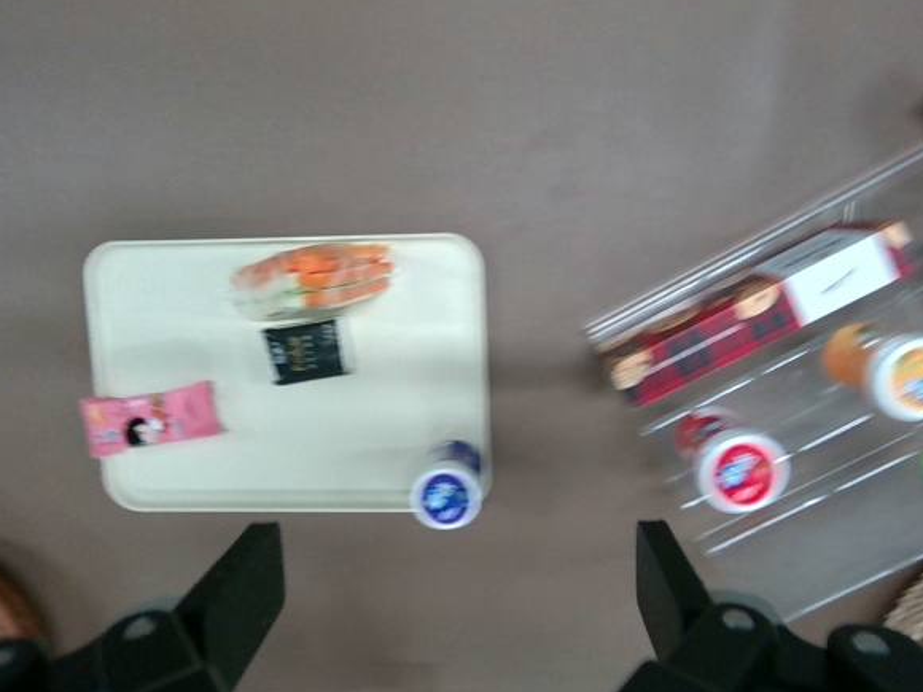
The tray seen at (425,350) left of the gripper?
Yes
